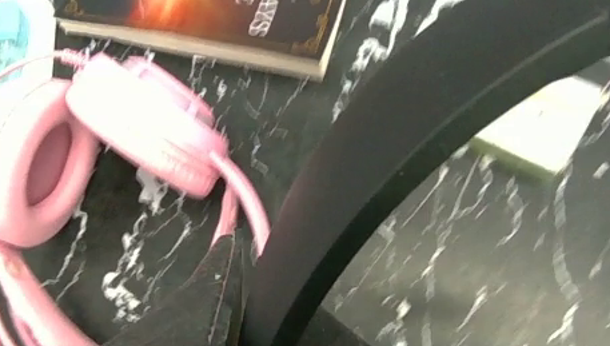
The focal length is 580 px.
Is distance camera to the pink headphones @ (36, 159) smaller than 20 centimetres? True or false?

False.

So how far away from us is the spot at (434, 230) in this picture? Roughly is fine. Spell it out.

Thirty-six centimetres.

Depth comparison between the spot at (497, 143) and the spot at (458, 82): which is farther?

The spot at (497, 143).

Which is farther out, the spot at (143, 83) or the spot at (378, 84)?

The spot at (143, 83).

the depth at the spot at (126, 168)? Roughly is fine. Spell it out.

Forty centimetres.

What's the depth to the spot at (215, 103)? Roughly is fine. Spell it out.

Forty-one centimetres.

